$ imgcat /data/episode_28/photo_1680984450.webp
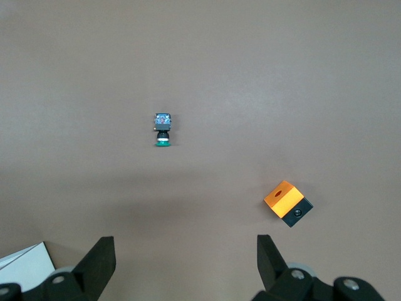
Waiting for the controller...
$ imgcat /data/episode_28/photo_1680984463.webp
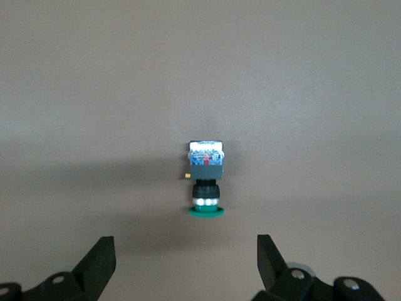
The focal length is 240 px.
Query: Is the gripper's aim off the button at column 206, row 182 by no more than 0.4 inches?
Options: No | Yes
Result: No
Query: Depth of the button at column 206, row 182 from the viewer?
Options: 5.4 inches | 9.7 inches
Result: 9.7 inches
